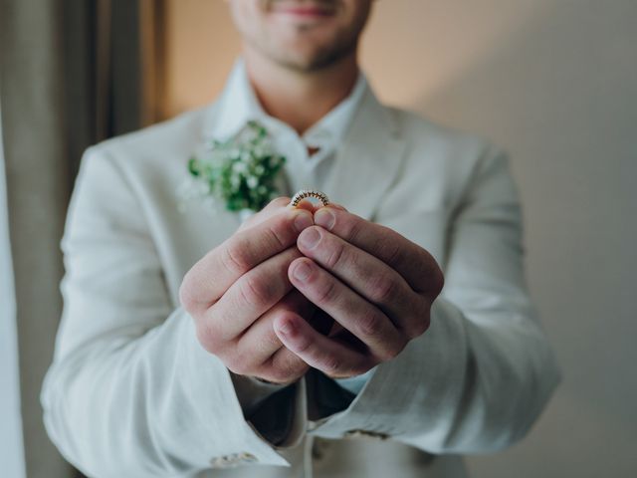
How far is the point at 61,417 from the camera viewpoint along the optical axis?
1.10 m

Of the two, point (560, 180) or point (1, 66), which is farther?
point (560, 180)

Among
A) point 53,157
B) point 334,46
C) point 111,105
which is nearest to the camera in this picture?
point 334,46

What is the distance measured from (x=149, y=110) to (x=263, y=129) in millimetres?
934

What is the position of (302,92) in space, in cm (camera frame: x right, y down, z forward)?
(-3, -24, 134)

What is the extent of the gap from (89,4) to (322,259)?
1290 millimetres

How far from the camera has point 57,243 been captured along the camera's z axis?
5.19 feet

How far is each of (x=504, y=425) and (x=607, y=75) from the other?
1305 millimetres

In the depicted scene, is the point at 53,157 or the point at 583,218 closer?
the point at 53,157

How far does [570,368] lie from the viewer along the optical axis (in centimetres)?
210

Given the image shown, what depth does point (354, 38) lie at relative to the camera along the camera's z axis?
1.30m

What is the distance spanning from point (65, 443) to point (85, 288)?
0.69 ft

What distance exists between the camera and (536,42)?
2113 millimetres

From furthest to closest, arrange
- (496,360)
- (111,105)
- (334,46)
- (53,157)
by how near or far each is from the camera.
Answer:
(111,105) → (53,157) → (334,46) → (496,360)

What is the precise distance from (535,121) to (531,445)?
2.71 ft

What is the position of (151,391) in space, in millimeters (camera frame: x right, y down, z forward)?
(-189, 173, 939)

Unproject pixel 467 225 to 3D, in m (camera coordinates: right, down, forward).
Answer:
(0.23, -0.02, 1.26)

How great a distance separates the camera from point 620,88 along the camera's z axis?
206 cm

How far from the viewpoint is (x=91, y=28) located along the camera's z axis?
1.77 meters

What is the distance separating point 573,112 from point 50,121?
127cm

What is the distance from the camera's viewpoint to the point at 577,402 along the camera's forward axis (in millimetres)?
2092

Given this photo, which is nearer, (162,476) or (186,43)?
(162,476)

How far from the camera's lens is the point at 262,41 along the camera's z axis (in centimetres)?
127
